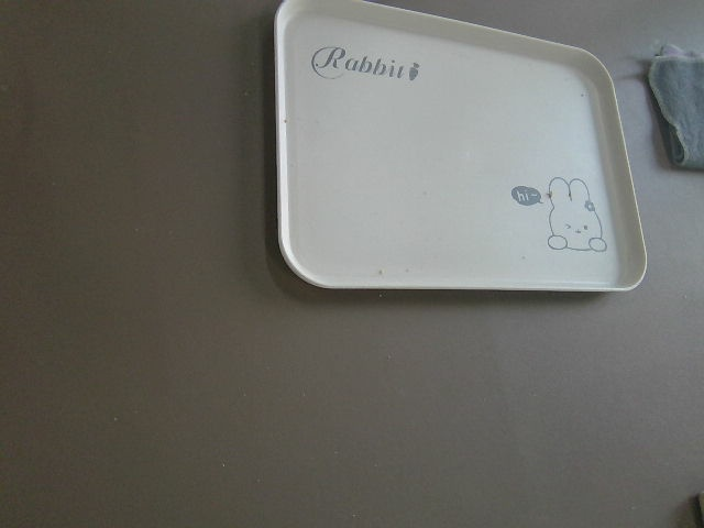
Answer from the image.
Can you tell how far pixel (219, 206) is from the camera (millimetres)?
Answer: approximately 324 millimetres
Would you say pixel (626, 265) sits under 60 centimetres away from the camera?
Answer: yes
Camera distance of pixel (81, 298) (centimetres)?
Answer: approximately 28.5 centimetres
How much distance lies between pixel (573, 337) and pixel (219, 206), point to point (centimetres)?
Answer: approximately 27.9 centimetres
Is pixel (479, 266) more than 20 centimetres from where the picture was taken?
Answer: yes
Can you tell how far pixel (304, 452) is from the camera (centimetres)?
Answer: approximately 30.5 centimetres
